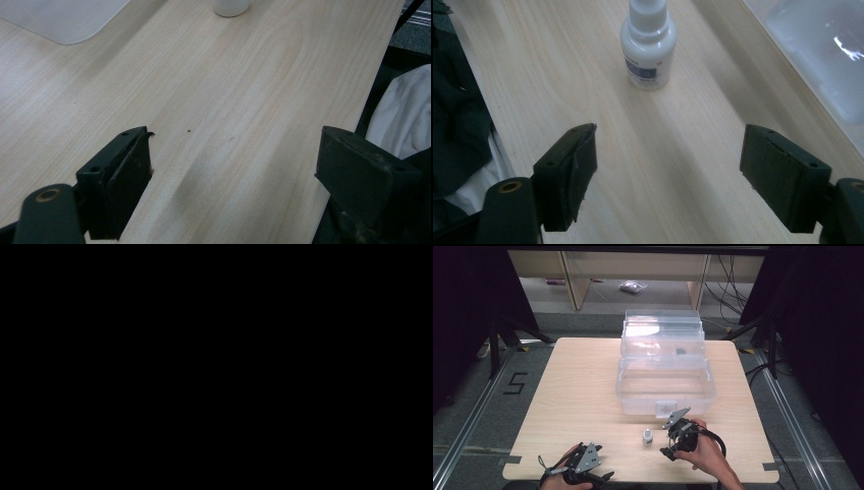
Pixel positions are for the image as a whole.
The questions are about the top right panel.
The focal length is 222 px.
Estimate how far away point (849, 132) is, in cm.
15.6
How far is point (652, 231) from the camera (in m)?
0.145
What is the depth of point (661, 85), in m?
0.156
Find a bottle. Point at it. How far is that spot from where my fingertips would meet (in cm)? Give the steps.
Where the fingertips would meet: pixel (665, 134), depth ≈ 11.2 cm
Bottle: pixel (647, 50), depth ≈ 11.8 cm
Ahead = object depth - fingertip depth = 11.8 - 11.2 = 0.6 cm
Right of the fingertips ≈ -0.9 cm
Down from the fingertips ≈ -4.5 cm
Distance = sqrt(ahead^2 + right^2 + down^2) = sqrt(0.6^2 + (-0.9)^2 + (-4.5)^2) = 4.6 cm
